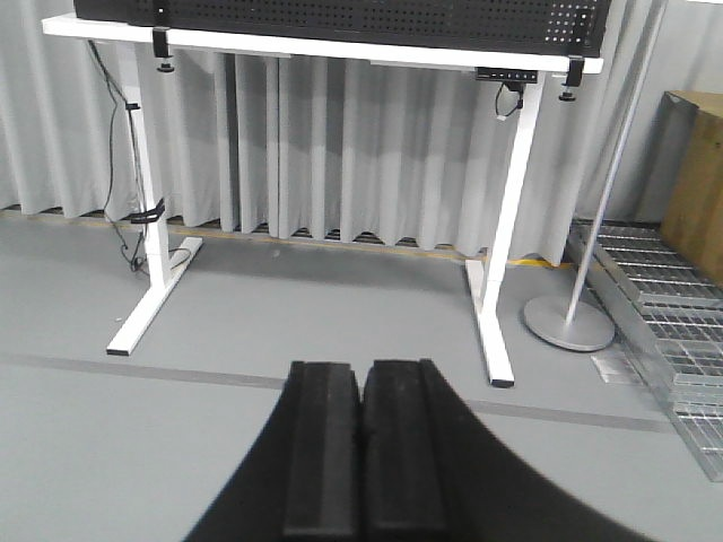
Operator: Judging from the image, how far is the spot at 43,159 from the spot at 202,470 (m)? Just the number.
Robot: 1.53
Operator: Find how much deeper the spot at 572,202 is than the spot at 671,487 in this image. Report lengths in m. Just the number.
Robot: 0.75
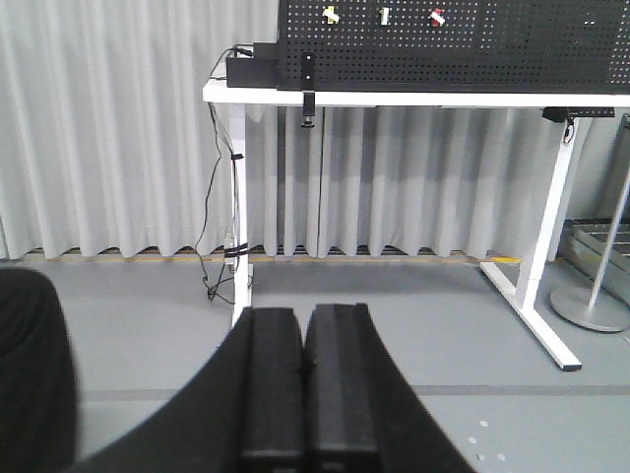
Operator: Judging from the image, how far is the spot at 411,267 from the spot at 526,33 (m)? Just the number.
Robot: 1.17
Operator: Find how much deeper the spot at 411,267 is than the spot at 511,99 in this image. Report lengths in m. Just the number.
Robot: 0.92
